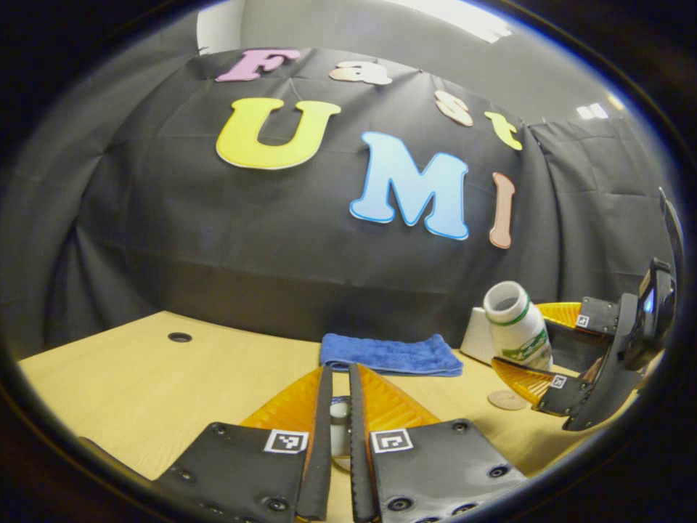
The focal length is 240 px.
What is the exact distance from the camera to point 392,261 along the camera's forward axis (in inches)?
24.14

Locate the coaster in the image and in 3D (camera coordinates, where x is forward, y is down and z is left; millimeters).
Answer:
[508,399], at (299, 310, -331)

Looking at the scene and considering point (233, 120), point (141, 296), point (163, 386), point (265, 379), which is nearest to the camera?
point (163, 386)

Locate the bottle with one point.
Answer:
[516, 327]

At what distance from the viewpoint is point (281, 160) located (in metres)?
0.552

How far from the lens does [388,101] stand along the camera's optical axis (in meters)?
0.641

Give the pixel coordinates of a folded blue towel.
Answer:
(385, 355)

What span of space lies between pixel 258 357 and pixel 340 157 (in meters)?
0.612

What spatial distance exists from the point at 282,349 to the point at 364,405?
1.568ft

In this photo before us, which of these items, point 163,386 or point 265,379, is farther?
point 265,379

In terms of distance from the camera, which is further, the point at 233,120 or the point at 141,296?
the point at 233,120

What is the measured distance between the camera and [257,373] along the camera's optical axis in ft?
1.176

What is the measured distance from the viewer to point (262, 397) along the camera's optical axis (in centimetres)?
28.2

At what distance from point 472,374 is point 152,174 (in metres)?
1.083

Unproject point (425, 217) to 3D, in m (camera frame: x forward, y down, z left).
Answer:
(0.636, -0.145, -0.225)

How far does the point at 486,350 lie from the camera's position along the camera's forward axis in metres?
0.538

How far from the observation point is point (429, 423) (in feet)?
0.212

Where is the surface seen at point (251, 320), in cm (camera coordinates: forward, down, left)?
(55.9, 17.8, 25.7)

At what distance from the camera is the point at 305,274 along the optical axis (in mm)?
568

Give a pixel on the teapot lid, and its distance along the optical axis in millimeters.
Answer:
(341, 415), 77 millimeters

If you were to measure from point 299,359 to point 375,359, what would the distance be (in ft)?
0.547
